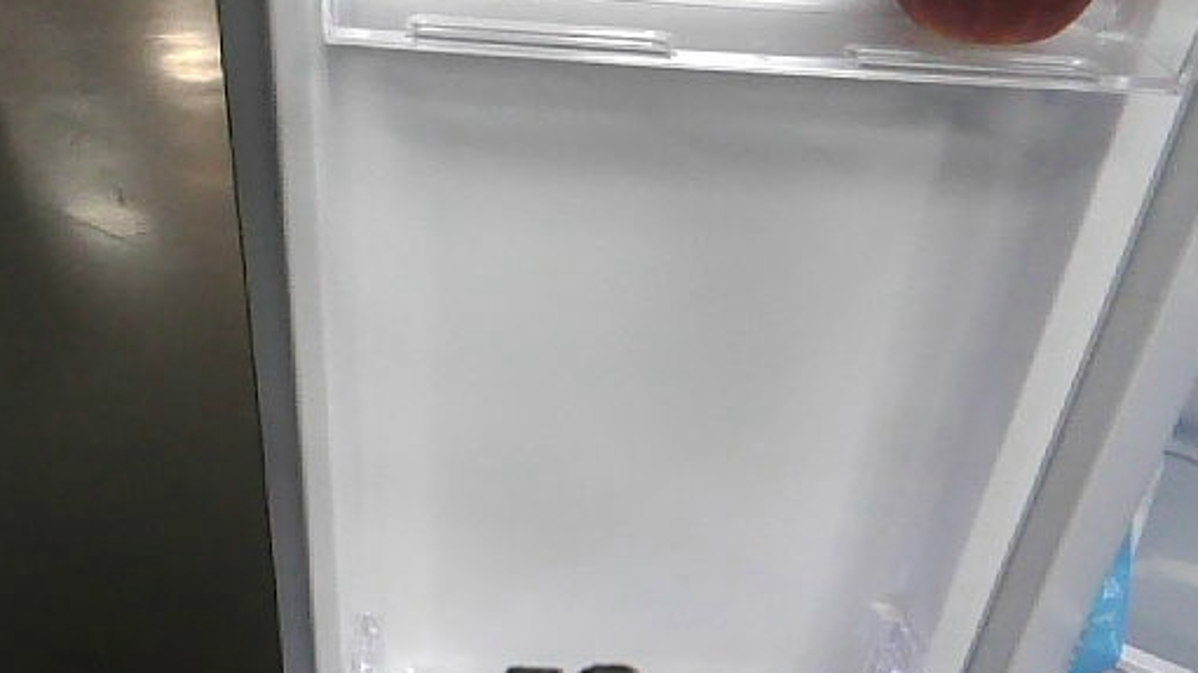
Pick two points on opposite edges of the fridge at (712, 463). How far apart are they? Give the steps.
True size: about 39.4 cm
Edges: (266, 463), (1159, 463)
Size in the image = 1159 - 266 = 893 px
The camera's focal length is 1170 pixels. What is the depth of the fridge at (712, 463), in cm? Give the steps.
Distance from the camera = focal length * true size / size in the image = 1170 * 39.4 / 893 = 51.6 cm
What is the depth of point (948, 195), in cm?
45.1
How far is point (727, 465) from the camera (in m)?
0.526
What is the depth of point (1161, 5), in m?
0.369
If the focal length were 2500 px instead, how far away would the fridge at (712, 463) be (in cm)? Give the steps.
Distance from the camera = focal length * true size / size in the image = 2500 * 39.4 / 893 = 110.3 cm
